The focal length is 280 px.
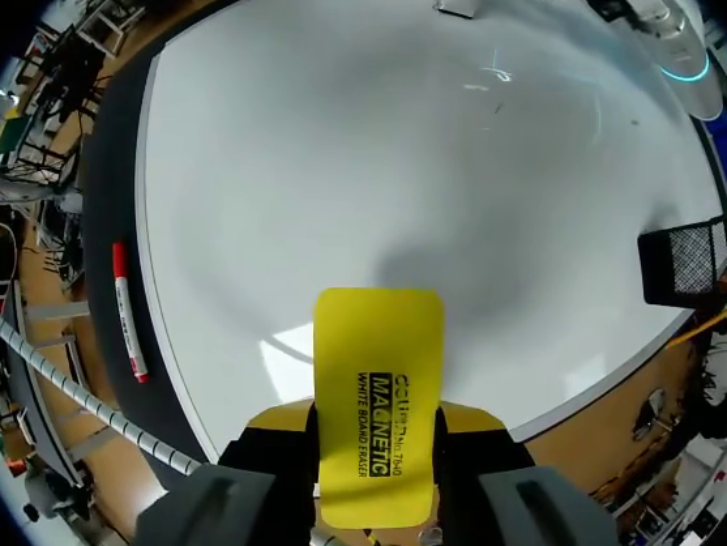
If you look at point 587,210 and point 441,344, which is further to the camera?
point 587,210

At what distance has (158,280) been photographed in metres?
0.198

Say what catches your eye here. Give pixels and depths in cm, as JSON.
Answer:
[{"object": "yellow eraser", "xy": [379, 345], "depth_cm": 9.4}]

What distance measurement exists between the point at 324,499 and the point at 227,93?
0.311m

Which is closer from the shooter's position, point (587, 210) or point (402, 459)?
point (402, 459)

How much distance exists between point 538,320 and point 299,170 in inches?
8.31

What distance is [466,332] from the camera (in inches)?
7.04

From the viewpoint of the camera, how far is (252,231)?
19.2 centimetres

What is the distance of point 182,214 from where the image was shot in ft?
0.649

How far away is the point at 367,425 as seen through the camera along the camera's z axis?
8.9 centimetres

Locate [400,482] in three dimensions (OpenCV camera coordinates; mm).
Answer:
(13, 82, 84)

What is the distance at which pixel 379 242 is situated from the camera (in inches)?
7.28

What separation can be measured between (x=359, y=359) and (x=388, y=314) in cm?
1.9

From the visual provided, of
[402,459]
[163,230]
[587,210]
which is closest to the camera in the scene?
[402,459]

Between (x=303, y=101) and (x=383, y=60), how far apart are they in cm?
8.0

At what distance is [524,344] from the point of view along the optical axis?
0.575 ft

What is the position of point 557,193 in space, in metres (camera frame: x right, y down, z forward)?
(0.156, -0.066, 0.175)

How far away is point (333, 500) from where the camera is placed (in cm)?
8.2
